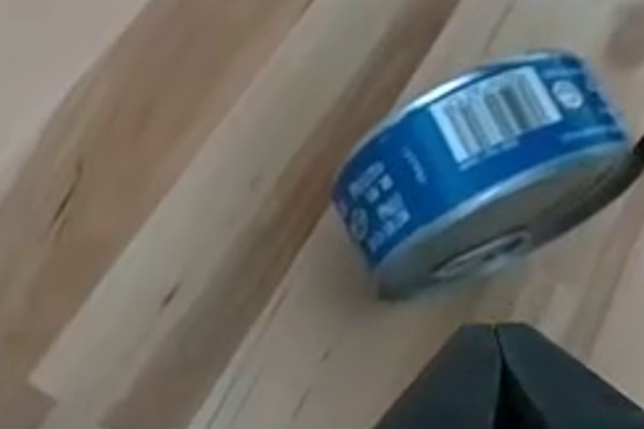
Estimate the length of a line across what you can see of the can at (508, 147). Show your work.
Real size ≈ 7.5 cm
Edges: (349, 236), (602, 96)
Size in the image = √((602 - 349)² + (236 - 96)²) = 289 px
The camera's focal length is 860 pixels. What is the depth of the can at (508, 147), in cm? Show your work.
Depth = focal length × real size / size in the image = 860 × 7.5 / 289 = 22.3 cm
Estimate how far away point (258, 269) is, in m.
0.263
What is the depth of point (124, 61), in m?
0.276
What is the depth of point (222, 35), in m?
0.289
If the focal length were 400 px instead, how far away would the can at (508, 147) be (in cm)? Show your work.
Depth = focal length × real size / size in the image = 400 × 7.5 / 289 = 10.4 cm
